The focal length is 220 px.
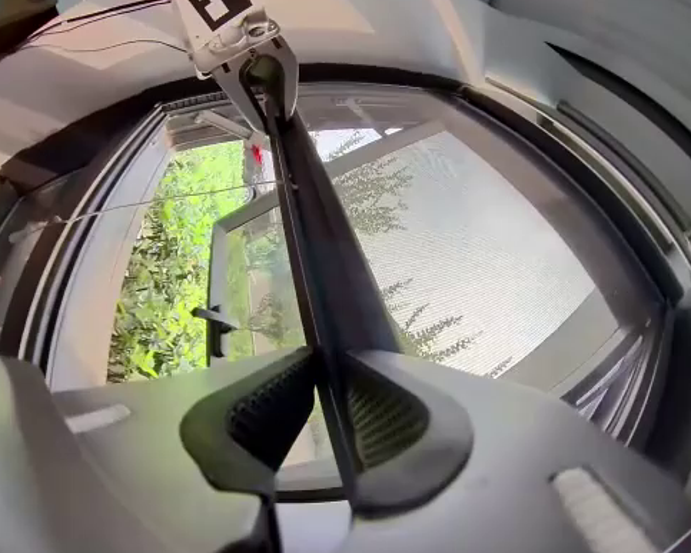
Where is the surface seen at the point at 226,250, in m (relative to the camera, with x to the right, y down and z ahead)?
(-0.342, -0.067, 0.568)

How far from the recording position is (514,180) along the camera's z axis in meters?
0.39

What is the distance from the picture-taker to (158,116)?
25.3cm

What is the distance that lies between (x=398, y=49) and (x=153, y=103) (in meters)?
0.55

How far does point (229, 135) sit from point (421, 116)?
50.2 centimetres

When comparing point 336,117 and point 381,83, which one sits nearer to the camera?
point 381,83

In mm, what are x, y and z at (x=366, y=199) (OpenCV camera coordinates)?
(53, -182, 491)

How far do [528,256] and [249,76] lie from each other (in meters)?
0.54

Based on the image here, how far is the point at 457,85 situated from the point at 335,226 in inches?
25.79

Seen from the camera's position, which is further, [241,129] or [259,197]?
[259,197]

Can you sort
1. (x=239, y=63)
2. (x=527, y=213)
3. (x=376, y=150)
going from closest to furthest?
1. (x=239, y=63)
2. (x=527, y=213)
3. (x=376, y=150)

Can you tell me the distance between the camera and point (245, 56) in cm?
14.9

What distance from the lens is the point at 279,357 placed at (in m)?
0.10

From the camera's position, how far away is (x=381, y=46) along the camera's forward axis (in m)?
0.32

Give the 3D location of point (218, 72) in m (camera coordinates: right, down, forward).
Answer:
(-0.137, -0.217, 0.148)

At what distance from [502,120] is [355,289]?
0.57 m

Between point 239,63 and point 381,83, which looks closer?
point 239,63

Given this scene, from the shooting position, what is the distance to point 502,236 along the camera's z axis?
1.219 feet

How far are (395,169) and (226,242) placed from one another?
0.52 metres

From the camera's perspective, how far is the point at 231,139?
0.40 metres

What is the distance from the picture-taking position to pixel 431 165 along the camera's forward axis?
47.9 cm

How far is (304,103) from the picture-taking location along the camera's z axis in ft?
1.22

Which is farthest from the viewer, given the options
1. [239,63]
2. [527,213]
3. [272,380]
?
[527,213]
